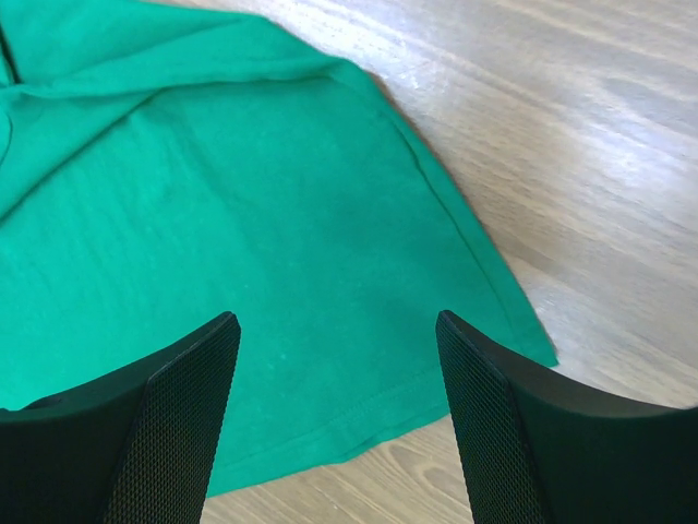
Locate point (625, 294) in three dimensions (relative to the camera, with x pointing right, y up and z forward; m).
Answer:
(0.119, -0.013, 0.185)

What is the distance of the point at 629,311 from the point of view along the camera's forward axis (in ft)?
0.61

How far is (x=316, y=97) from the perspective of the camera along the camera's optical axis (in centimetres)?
20.7

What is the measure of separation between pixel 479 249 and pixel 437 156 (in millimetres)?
47

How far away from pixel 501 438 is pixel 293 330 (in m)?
0.18

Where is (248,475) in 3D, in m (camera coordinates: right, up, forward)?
(-0.072, -0.146, 0.298)

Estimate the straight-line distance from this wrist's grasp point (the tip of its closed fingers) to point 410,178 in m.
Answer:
0.09

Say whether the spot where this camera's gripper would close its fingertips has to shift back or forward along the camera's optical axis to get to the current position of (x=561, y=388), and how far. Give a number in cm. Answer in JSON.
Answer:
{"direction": "back", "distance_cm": 6.8}

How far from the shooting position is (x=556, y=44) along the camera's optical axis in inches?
6.64

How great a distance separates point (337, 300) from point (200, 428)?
0.421 ft

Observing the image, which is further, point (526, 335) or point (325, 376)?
point (325, 376)

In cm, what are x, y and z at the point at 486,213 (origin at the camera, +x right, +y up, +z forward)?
(6.2, 2.4, 19.6)

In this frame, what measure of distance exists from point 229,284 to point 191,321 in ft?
0.14

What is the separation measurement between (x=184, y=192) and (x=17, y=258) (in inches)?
6.87

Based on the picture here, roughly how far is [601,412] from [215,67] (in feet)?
0.75

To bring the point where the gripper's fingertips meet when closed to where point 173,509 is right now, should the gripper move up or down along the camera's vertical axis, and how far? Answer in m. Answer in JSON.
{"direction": "down", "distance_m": 0.036}

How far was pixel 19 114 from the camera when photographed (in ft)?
0.91

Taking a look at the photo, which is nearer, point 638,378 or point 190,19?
point 638,378

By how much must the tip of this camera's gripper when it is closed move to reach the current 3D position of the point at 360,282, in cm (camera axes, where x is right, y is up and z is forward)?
(1.0, 1.0, 7.8)

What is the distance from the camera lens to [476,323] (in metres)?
0.21

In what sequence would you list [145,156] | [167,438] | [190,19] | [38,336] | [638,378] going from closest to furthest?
[167,438] < [638,378] < [190,19] < [145,156] < [38,336]

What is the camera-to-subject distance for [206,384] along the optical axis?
118 mm

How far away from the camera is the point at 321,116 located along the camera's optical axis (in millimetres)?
209

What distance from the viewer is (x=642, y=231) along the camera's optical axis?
176mm

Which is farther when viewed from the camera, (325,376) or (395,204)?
(325,376)

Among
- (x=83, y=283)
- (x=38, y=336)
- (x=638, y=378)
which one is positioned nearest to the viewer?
(x=638, y=378)

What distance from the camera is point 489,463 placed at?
0.10 m
